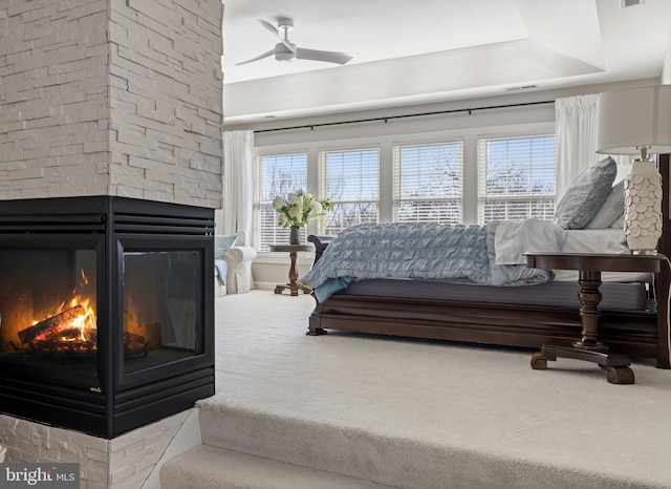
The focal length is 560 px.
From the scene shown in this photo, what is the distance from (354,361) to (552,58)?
14.2ft

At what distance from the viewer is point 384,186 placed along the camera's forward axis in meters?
7.10

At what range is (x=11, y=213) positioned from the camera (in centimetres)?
207

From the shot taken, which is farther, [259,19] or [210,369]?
[259,19]

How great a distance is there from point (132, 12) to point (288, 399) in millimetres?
1514

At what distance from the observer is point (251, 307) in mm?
5469

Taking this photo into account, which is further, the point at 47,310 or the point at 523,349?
the point at 523,349

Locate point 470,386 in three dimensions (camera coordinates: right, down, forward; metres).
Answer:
(0.59, 0.62, 2.47)

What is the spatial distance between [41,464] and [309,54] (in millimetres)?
4179

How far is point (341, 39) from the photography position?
579 cm

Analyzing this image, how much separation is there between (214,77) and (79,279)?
96cm

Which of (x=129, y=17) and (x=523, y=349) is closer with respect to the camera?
(x=129, y=17)

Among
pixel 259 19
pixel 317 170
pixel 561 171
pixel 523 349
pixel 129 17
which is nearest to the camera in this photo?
pixel 129 17

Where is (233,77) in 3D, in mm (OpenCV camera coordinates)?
(-1302, -2129, 7184)

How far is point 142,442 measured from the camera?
1.97 metres

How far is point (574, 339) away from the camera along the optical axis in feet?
10.2

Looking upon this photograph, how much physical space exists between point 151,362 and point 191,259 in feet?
1.36

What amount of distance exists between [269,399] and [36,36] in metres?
1.59

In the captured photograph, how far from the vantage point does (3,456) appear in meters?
2.02

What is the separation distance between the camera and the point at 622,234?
323 cm

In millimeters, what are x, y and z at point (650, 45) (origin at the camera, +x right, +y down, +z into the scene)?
(2677, -1688, 4793)

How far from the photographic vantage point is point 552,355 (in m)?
2.83

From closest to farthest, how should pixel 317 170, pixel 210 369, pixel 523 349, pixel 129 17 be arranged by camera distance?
pixel 129 17 → pixel 210 369 → pixel 523 349 → pixel 317 170
